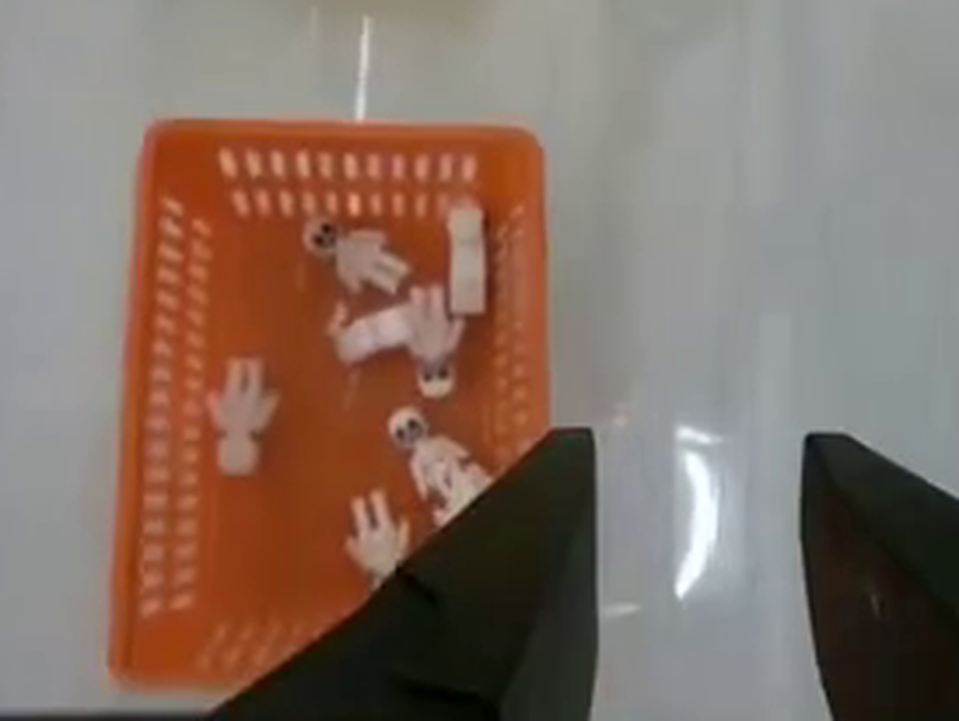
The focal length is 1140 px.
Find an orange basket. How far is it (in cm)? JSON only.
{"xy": [236, 582], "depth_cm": 34.0}
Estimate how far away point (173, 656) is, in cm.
29.8
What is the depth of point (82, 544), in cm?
34.0
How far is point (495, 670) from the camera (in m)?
0.063
